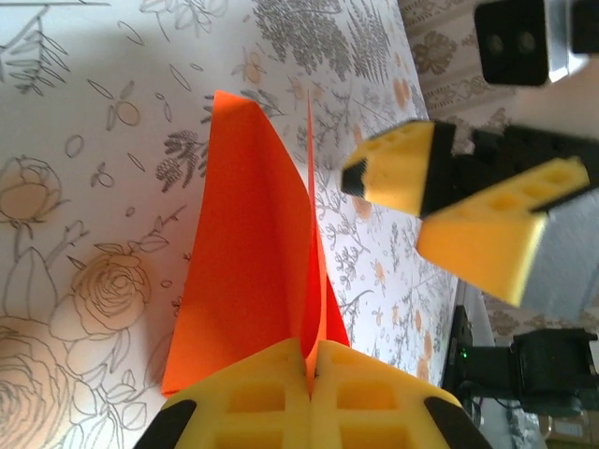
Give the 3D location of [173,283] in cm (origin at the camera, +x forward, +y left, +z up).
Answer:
(14.1, 5.0, -2.3)

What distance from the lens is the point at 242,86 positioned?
0.196 meters

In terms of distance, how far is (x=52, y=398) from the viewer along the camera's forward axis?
10.2cm

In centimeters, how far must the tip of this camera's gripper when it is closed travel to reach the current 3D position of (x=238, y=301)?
6.7

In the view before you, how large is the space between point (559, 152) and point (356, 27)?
0.883 ft

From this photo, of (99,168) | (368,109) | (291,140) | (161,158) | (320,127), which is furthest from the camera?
(368,109)

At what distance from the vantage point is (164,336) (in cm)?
13.4

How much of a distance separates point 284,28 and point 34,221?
0.200m

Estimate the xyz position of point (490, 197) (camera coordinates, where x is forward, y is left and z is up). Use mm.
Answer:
(134, -70, 10)

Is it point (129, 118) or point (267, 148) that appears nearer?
point (129, 118)

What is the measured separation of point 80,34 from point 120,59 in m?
0.014

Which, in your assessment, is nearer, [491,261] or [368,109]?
[491,261]

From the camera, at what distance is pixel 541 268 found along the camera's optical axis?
12.4 centimetres

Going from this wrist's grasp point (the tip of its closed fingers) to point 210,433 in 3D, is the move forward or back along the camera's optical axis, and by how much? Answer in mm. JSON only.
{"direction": "back", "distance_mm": 38}

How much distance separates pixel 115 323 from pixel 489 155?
0.206 meters

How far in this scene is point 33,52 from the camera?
0.366ft

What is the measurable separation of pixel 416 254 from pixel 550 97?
0.871 ft

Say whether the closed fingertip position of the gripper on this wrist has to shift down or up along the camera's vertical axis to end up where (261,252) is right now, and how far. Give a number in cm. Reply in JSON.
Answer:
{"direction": "up", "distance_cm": 2.2}

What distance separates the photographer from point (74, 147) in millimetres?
117

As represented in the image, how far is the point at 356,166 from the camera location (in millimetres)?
200

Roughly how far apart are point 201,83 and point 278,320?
0.377ft

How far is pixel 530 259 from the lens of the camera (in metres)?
0.121

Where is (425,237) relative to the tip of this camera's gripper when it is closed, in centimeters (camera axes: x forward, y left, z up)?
(4.0, -4.3, 3.0)

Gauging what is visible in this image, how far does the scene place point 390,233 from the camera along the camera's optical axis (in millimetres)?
353

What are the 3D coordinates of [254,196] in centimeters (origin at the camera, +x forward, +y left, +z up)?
(17.5, 2.3, 1.4)

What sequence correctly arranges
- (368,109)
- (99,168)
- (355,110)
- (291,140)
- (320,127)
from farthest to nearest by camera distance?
(368,109) → (355,110) → (320,127) → (291,140) → (99,168)
